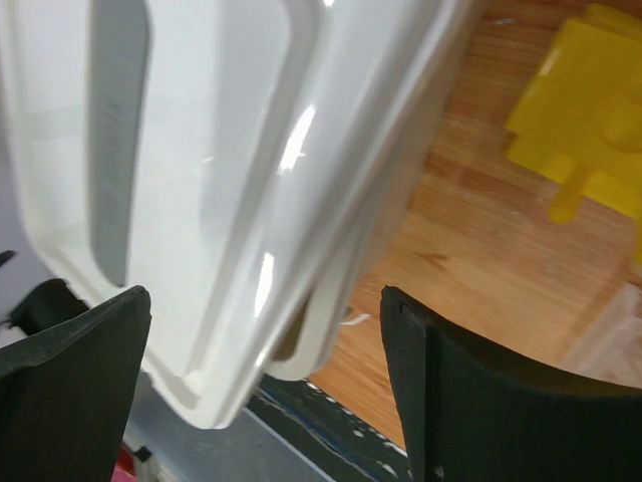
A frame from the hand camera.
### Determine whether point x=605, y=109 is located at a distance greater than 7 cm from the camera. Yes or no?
yes

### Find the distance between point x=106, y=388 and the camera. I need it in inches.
4.2

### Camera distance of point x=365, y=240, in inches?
6.6

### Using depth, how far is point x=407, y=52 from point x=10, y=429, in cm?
12.5

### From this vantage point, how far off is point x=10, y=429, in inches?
2.7

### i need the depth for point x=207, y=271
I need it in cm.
19.6

